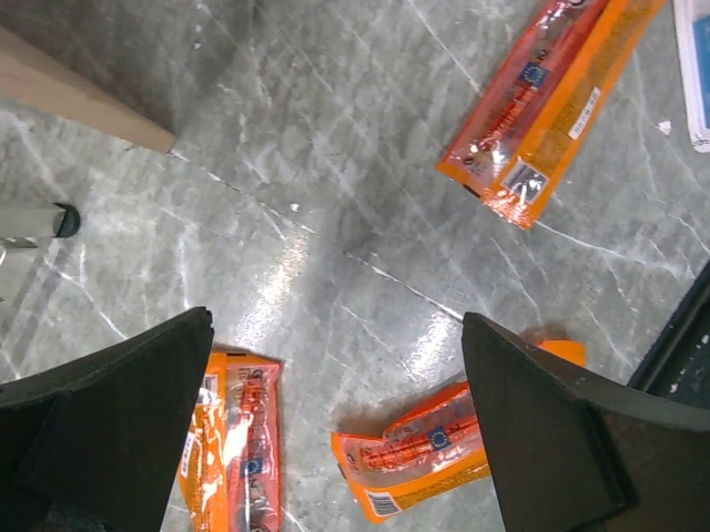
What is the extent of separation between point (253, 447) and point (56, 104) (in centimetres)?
22.4

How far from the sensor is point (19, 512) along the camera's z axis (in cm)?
6.8

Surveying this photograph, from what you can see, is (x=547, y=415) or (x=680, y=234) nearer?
(x=547, y=415)

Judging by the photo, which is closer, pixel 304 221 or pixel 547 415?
pixel 547 415

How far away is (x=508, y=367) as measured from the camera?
105 mm

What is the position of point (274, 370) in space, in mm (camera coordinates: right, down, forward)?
(-53, 69, 292)

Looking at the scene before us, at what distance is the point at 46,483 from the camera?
2.75 inches

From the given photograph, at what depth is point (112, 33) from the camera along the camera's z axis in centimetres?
27.9

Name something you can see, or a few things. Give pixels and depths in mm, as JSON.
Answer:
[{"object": "worktop", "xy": [333, 211], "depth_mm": 287}]

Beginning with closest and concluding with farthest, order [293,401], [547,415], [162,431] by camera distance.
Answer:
1. [547,415]
2. [162,431]
3. [293,401]

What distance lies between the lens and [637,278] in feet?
0.94

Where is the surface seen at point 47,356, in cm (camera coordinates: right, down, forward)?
(-21.5, 6.1, 30.1)

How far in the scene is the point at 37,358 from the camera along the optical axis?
301 millimetres

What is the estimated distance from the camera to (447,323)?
0.29 m

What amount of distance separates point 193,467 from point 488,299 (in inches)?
8.74

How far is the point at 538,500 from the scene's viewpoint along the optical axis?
88 mm

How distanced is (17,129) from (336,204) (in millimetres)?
219

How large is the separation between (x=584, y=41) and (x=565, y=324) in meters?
0.17
